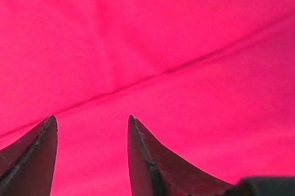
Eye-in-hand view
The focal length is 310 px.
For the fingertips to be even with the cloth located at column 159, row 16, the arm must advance 0.118 m.
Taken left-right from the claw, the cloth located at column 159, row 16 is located 0.049 m right.
